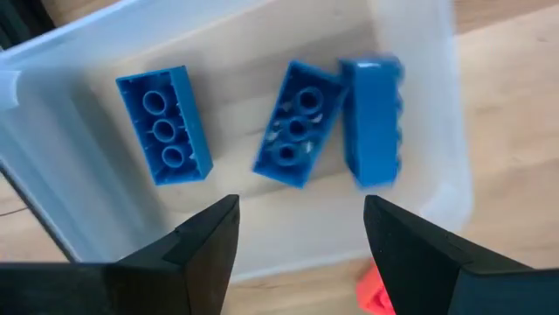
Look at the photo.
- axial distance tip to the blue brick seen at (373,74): 33 mm.
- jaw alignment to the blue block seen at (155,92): Left: 77 mm; up: 38 mm.
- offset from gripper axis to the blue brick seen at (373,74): Right: 30 mm; up: 48 mm.
